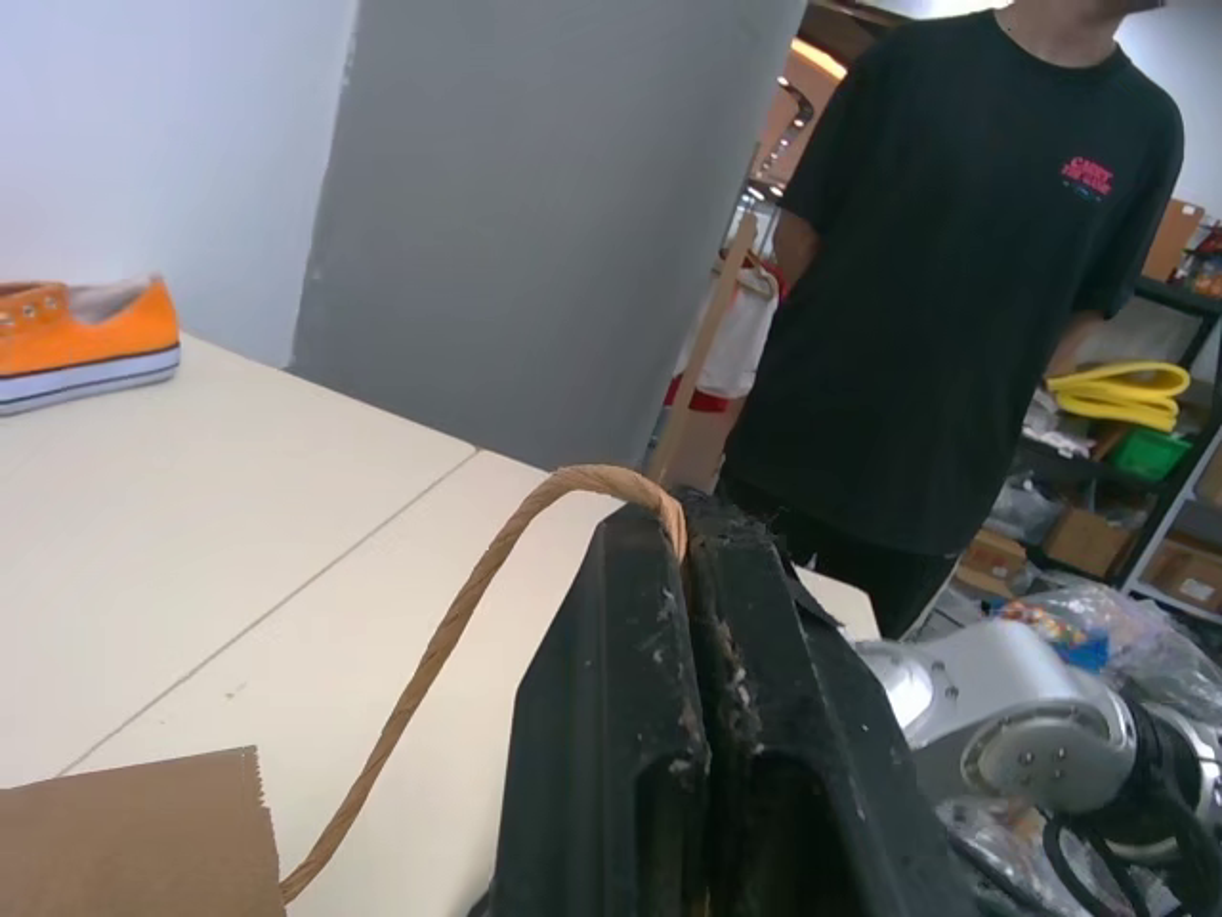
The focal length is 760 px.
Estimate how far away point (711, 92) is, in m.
0.952
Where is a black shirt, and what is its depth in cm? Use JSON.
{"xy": [953, 289], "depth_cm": 87.6}
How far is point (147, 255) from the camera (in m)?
0.705
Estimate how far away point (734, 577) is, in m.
0.071
